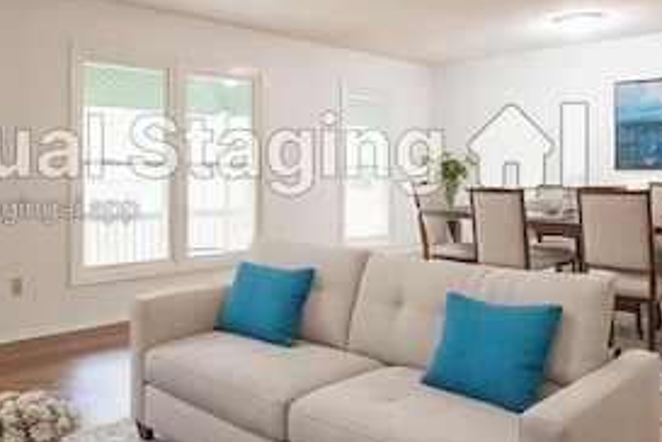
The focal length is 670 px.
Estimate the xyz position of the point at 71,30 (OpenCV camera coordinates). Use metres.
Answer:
(-1.85, -1.36, 4.46)

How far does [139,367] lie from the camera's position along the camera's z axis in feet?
9.51

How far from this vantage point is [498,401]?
7.46 feet

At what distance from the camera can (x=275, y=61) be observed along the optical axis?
6.15 m

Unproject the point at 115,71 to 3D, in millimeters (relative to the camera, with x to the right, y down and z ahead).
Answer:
(-1649, -1138, 4843)

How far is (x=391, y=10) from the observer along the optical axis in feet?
17.4

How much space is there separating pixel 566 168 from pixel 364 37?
239 cm

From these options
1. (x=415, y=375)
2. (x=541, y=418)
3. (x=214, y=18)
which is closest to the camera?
(x=541, y=418)

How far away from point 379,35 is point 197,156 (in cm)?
207

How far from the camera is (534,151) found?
7.30 meters

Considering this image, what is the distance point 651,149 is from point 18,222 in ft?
17.8

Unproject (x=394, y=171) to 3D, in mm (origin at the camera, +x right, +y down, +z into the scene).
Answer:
(643, -587, 7758)

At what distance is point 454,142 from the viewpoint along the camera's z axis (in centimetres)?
794

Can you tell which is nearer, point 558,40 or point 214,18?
point 214,18

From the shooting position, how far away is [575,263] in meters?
5.21

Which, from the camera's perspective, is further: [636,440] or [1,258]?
[1,258]

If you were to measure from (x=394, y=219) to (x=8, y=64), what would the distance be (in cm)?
472

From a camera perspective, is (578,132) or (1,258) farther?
(578,132)

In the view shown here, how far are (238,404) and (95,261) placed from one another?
2784 mm

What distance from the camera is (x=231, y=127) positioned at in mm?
5849

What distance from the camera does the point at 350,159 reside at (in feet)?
23.6

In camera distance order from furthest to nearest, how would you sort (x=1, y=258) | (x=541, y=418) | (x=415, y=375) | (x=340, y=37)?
(x=340, y=37), (x=1, y=258), (x=415, y=375), (x=541, y=418)

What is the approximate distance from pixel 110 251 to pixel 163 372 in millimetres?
2415
